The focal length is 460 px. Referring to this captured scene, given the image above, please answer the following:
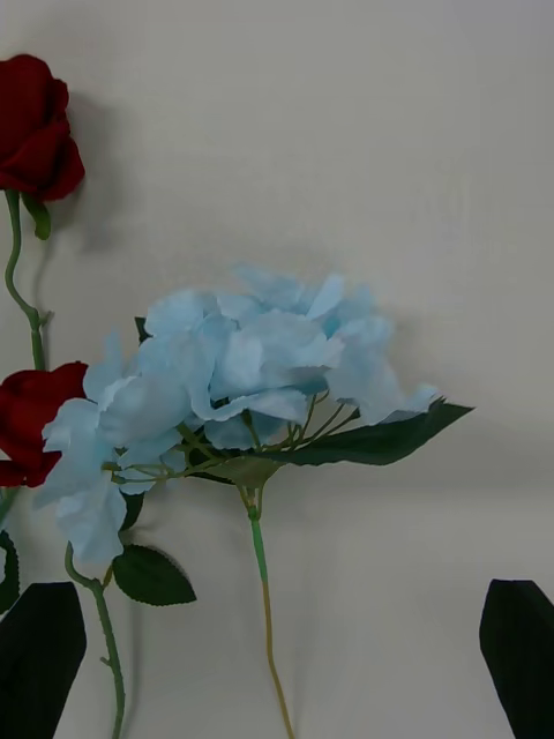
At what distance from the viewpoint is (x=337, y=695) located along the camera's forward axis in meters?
0.27

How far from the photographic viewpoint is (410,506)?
241 mm

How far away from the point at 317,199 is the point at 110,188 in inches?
4.96

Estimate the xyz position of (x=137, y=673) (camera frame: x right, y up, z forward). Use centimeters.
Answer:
(-9.3, -21.2, 31.5)

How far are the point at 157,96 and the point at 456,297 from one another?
0.20m

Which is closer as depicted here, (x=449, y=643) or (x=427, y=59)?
(x=427, y=59)

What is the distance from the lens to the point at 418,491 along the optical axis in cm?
23.9

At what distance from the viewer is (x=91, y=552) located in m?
0.20

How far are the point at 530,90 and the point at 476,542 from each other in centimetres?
21.6

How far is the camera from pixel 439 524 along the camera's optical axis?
0.24 meters

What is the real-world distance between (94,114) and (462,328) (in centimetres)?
24.0

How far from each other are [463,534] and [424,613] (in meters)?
0.05

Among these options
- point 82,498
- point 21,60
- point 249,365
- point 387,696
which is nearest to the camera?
point 249,365

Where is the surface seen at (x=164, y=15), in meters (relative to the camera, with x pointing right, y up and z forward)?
(-0.058, 0.193, 0.243)

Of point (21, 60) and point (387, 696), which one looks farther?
point (387, 696)

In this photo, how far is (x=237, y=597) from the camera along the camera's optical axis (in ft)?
0.92

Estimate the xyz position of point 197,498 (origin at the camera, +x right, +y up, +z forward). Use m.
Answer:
(-0.045, -0.078, 0.279)

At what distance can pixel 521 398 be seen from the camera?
0.22m

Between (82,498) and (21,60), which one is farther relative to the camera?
(21,60)

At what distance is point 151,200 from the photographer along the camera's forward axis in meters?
0.26

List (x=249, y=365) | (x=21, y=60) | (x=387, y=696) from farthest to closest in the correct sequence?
(x=387, y=696), (x=21, y=60), (x=249, y=365)

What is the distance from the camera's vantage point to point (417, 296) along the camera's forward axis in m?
0.23

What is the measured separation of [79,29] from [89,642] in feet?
1.31
